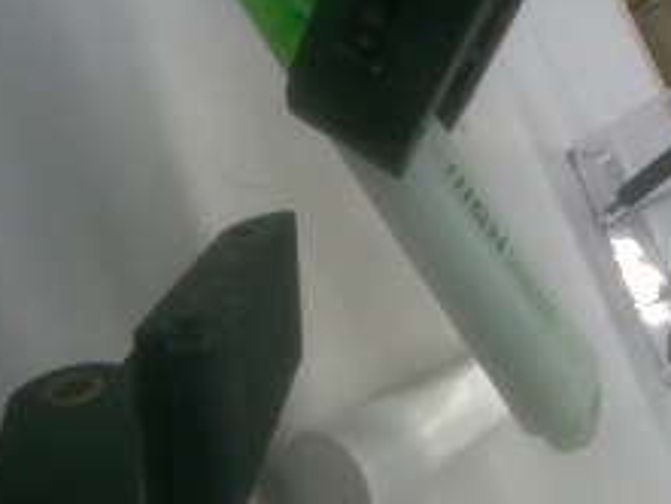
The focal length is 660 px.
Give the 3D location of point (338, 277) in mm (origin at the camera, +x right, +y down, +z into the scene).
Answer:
(2, 7, 194)

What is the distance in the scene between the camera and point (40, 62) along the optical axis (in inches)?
6.44

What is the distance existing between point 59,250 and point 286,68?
2.70 inches

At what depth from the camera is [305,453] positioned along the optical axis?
0.152 metres

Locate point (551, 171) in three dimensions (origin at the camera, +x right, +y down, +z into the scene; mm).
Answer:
(102, -38, 301)

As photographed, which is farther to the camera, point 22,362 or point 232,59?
point 232,59

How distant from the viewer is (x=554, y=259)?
0.890ft

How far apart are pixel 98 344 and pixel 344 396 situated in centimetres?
6.4

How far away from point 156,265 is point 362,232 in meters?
0.069

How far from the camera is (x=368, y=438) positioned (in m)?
0.148

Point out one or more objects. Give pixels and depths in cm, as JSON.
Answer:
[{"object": "white glue stick", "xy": [393, 444], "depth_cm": 15.1}, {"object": "highlighter", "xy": [499, 289], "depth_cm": 11.7}]

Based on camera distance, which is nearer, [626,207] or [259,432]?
[259,432]

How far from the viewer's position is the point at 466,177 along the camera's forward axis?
12.0cm

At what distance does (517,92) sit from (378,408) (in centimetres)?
20.5

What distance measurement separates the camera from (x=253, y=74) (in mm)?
205

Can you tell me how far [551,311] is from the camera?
0.121m

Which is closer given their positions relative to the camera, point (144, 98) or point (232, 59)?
point (144, 98)

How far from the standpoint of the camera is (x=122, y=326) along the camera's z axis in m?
0.151
